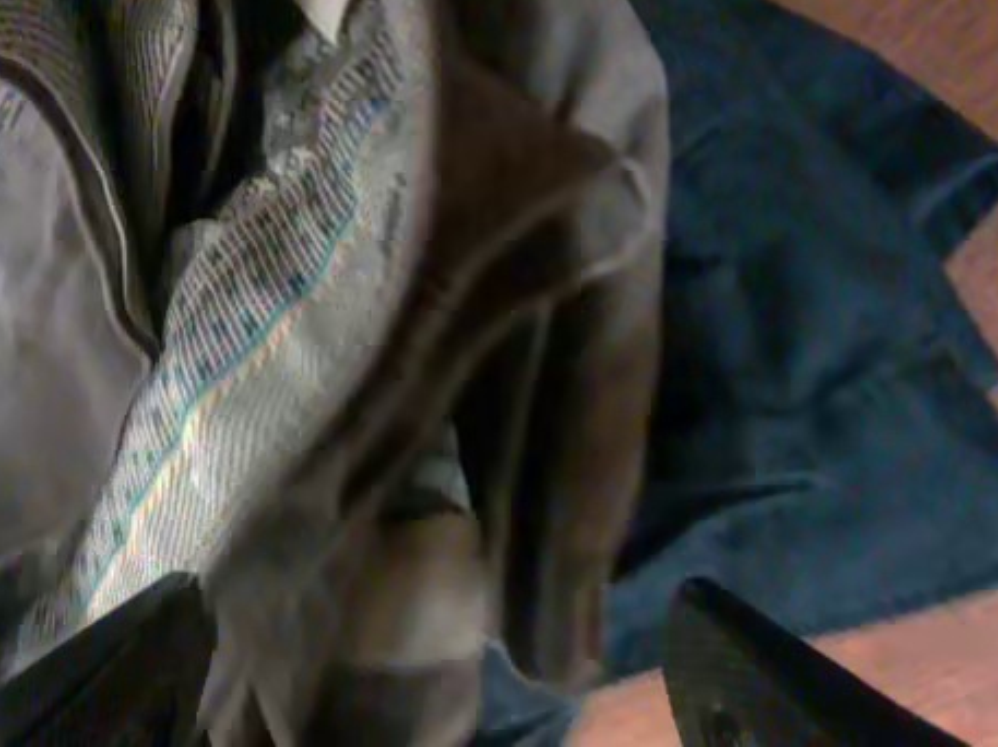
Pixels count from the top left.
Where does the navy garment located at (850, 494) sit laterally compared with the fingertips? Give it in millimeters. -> 87 mm right, more or less.
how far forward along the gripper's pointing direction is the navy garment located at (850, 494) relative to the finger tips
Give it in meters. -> Around 0.051 m to go.
